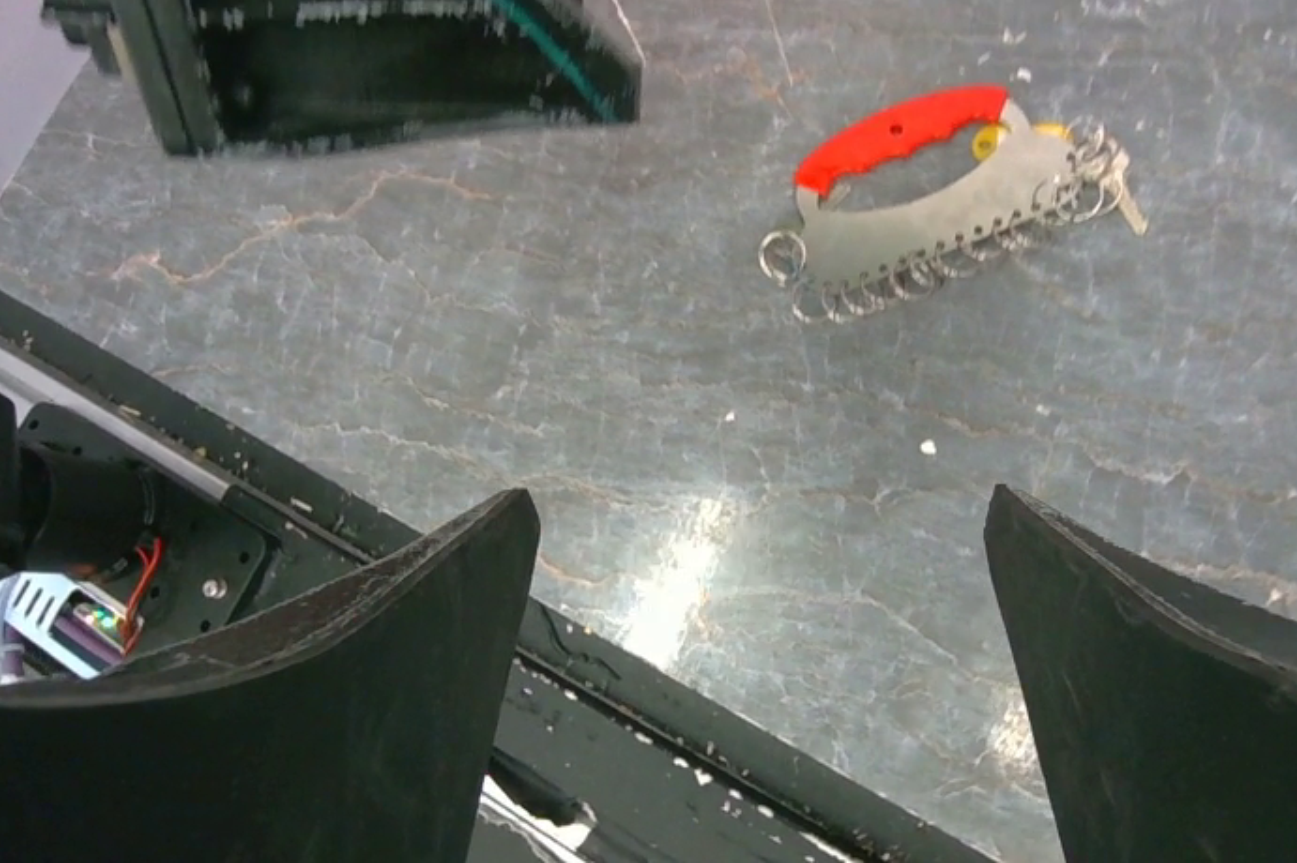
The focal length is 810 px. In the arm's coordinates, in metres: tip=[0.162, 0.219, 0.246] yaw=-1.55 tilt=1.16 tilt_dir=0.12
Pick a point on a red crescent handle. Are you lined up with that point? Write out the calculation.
Red crescent handle: at (924, 121)
Spot straight below the gripper: (874, 583)
Error right in the picture ≈ 0.036 m
Error up in the picture ≈ 0.233 m
Picture right, in the arm's axes = (cos(yaw), sin(yaw)) = (cos(-1.55), sin(-1.55)) = (0.021, -1.000)
Picture up, in the arm's axes = (-sin(yaw), cos(yaw)) = (1.000, 0.021)
Move = error right × picture right + error up × picture up = 0.036 × (0.021, -1.000) + 0.233 × (1.000, 0.021) = (0.234, -0.031) m
New position = tip + move = (0.162, 0.219) + (0.234, -0.031) = (0.396, 0.188) m
Length of the move = √(0.234² + (-0.031)²) = 0.236 m
Lined up (within 0.02 m)? 0.236 ≥ 0.02, so no
